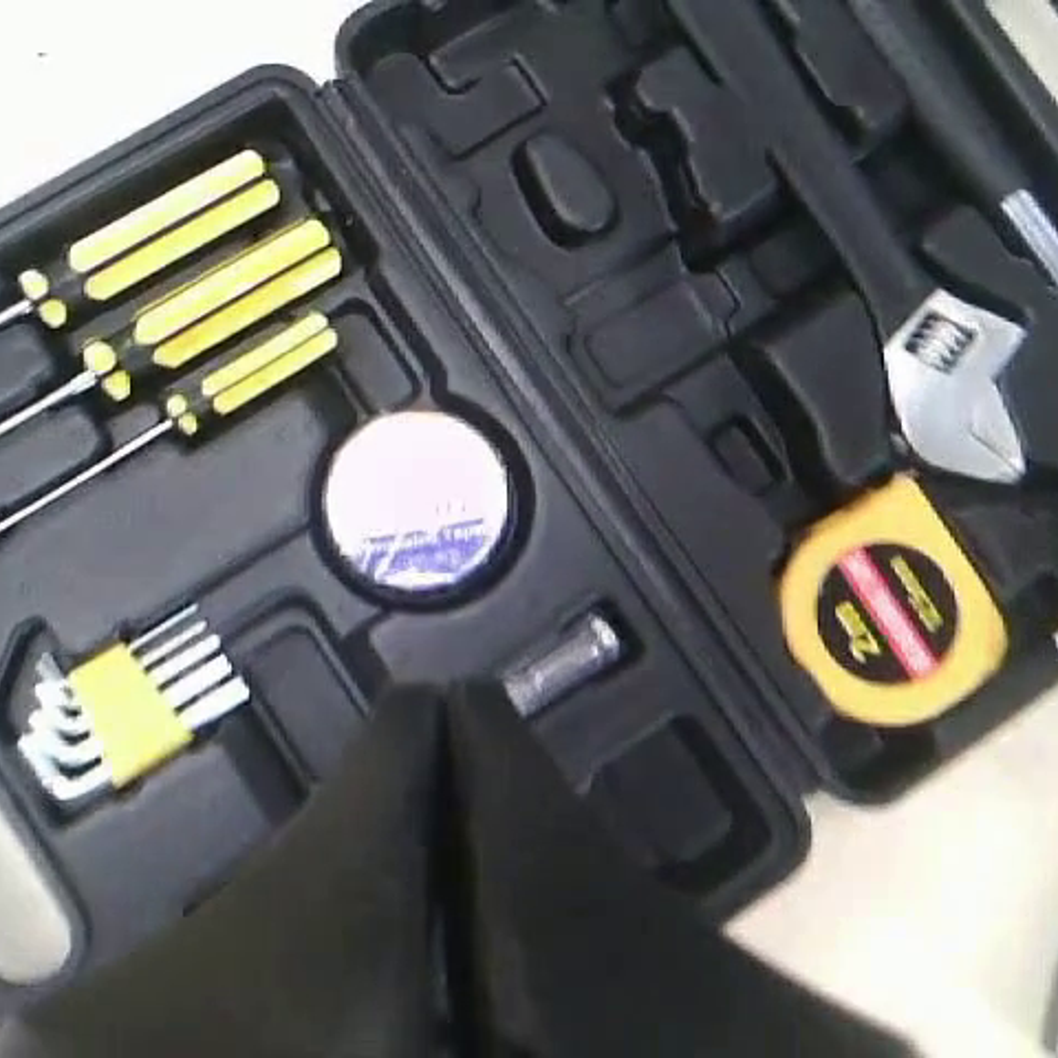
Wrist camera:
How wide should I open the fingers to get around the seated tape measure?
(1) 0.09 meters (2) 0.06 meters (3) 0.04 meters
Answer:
(2)
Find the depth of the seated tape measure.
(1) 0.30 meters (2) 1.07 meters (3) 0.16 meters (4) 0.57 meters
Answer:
(1)
